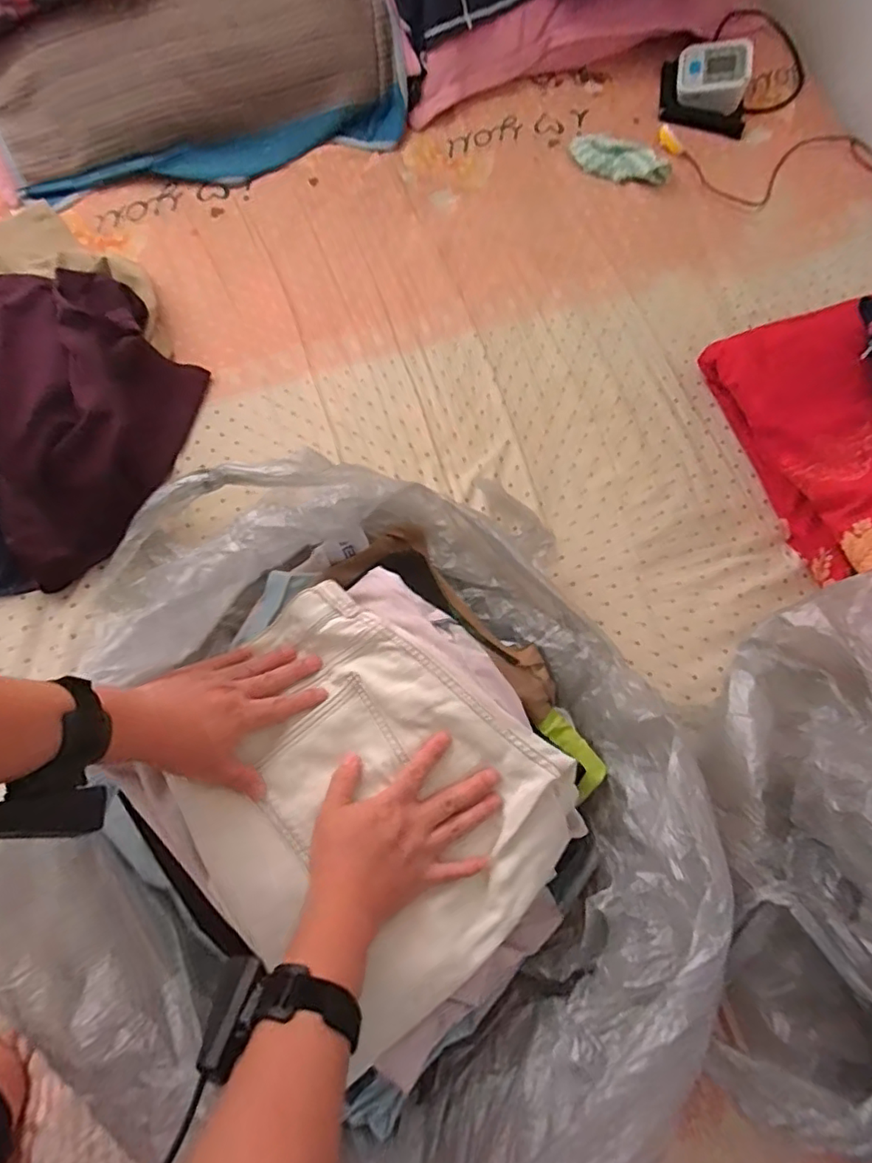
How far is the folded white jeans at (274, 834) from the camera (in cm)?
54.2
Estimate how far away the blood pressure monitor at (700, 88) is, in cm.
104.4
